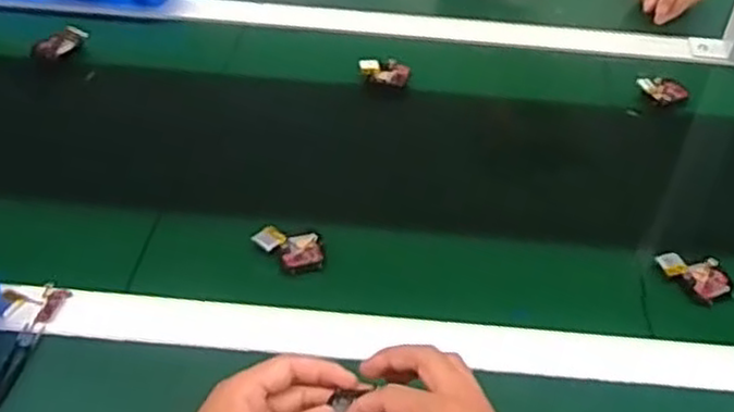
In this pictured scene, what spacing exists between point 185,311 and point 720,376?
1.324 ft

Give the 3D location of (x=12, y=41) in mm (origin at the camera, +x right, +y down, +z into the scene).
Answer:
(-426, -199, 981)

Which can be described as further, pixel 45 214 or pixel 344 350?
pixel 45 214

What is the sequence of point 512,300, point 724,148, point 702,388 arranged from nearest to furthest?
point 702,388
point 512,300
point 724,148

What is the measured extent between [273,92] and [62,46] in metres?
0.22

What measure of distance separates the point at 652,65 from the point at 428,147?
28.2cm

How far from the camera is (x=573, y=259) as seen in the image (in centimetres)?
58.9

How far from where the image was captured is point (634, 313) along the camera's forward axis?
57.8cm

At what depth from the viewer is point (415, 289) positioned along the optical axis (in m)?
0.61

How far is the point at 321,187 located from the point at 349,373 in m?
0.39

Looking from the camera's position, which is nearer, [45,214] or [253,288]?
[253,288]

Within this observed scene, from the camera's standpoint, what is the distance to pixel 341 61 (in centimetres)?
79.5

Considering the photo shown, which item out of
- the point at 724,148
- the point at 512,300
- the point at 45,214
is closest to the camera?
the point at 512,300

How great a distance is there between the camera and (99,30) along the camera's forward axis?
841 millimetres

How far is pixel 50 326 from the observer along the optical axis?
1.896ft

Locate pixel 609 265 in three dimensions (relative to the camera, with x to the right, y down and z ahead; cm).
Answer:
(19.2, 4.7, 59.1)

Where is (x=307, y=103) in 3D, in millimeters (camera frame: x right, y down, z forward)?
(-60, -108, 823)

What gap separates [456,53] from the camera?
0.83 m

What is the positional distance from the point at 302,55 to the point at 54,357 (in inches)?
15.26

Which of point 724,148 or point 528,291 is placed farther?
point 724,148

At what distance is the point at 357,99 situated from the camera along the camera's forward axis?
809 millimetres

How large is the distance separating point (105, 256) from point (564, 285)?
0.41m

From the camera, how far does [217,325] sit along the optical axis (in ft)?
1.97
